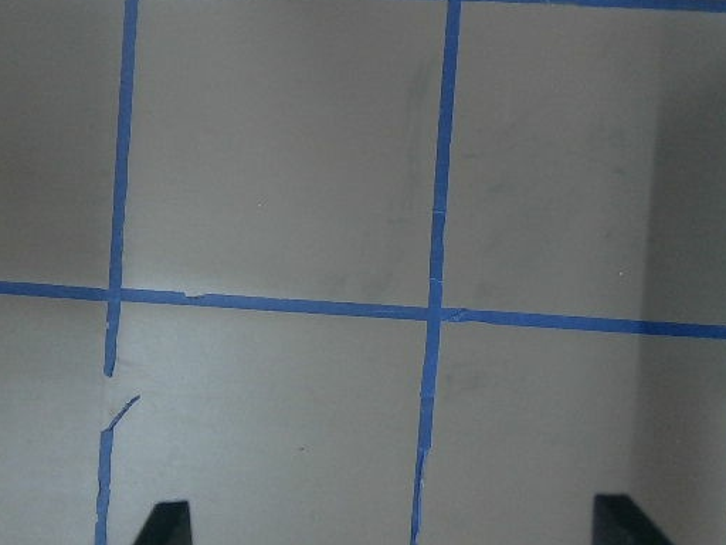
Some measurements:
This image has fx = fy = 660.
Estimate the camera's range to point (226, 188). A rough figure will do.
0.50 m
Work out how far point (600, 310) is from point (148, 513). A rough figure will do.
0.38 m
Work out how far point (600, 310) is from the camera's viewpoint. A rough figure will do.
0.50 m
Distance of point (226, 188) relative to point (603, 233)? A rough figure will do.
0.29 m
